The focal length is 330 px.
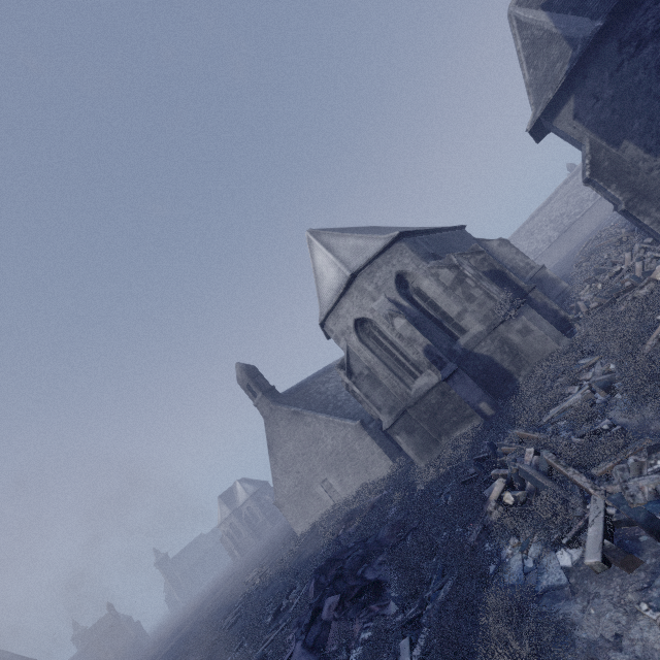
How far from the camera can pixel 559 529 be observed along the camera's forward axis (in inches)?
185

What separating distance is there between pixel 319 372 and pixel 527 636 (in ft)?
88.2

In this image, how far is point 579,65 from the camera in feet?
40.0

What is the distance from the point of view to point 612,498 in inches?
176

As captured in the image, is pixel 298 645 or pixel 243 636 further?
pixel 243 636

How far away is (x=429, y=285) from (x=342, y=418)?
10853mm

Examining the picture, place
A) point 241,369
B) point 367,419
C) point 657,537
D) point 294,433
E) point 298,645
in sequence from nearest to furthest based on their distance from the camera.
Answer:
point 657,537 → point 298,645 → point 367,419 → point 294,433 → point 241,369

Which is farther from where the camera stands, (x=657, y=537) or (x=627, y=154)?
(x=627, y=154)

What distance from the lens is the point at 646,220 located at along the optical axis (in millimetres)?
12906

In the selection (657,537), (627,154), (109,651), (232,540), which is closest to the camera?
(657,537)

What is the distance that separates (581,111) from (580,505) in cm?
1527

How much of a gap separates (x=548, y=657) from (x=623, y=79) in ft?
54.5

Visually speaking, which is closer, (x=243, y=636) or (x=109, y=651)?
(x=243, y=636)

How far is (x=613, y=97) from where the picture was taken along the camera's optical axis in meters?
12.0

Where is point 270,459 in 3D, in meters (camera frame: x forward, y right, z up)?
(26.44, -4.75, -10.37)

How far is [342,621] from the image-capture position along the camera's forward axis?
7246mm

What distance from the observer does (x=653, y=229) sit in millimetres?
12828

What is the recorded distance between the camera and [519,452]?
709 centimetres

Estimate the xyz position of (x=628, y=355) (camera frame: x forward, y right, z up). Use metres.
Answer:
(7.05, 6.38, -0.54)

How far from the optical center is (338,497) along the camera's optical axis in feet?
76.2

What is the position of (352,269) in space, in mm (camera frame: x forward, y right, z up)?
(13742, 923, 2512)

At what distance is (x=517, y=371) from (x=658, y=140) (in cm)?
969

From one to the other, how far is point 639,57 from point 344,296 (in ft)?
41.3
